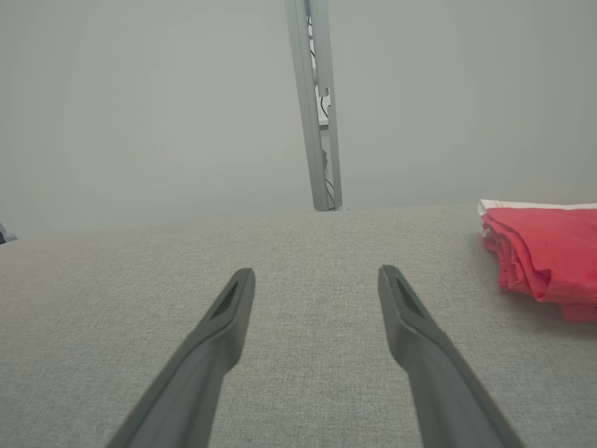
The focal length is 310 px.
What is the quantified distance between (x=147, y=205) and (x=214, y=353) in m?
0.81

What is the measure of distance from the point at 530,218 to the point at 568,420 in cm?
16.0

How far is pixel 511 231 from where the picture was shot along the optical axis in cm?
23.3

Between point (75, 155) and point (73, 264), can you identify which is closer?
point (73, 264)

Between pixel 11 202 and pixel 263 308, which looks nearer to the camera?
pixel 263 308

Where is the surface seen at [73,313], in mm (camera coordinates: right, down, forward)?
(-209, 84, 283)

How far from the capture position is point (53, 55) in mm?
667

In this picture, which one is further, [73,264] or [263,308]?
[73,264]

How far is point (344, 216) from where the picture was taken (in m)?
0.41

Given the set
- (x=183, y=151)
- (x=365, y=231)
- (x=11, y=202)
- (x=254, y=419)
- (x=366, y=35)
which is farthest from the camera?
(x=11, y=202)

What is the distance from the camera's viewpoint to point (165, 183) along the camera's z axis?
2.493 feet

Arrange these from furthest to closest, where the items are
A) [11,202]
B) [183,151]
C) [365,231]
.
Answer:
[11,202]
[183,151]
[365,231]

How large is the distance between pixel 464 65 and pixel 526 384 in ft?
1.87

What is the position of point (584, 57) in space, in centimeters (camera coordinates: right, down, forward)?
(49.3, -28.8, 50.6)

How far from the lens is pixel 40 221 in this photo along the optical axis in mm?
874

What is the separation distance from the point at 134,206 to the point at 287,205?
1.313 ft

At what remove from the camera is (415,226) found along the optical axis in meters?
0.36

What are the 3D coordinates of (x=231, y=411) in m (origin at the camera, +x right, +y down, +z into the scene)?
(-0.041, 0.112, 0.175)

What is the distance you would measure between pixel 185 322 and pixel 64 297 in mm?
156

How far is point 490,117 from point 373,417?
616mm

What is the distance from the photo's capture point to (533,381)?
0.17 meters

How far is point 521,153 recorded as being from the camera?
1.943ft

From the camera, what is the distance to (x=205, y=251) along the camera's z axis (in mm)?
361
